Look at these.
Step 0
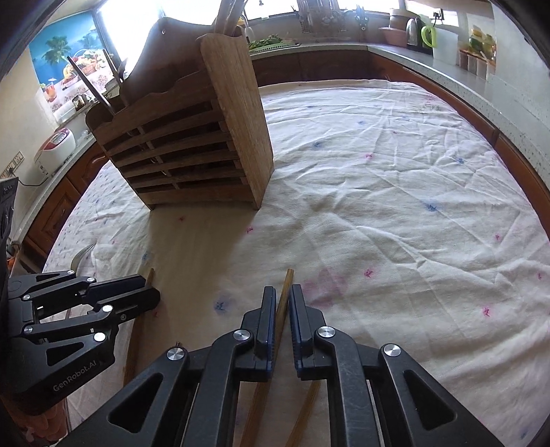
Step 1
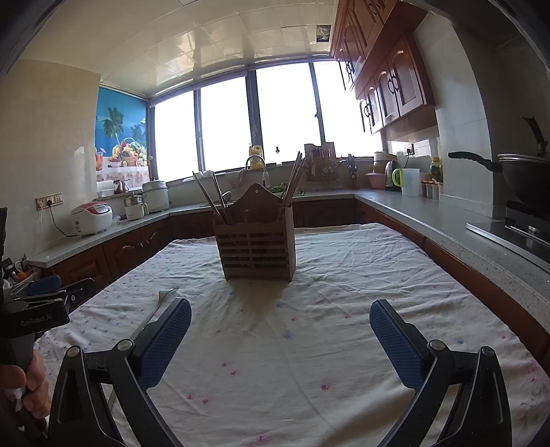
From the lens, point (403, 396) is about 5 inches away.
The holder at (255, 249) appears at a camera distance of 16 inches.
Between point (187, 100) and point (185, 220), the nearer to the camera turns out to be point (185, 220).
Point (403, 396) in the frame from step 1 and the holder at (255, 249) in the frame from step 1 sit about 13 inches from each other.
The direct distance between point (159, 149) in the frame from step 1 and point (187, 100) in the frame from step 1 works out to 27 inches.
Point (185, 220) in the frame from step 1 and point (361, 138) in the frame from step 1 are 71 inches apart.
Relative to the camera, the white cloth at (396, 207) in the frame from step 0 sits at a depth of 6 inches.
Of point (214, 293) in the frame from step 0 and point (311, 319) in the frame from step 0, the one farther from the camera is point (214, 293) in the frame from step 0.
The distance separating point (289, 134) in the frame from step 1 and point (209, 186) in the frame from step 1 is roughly 38 inches.
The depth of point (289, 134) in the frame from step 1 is 80 inches.
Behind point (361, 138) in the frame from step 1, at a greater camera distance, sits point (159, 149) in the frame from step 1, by 14 inches.
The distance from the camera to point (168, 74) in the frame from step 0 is 5 inches.
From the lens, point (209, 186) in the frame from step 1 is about 82 inches away.
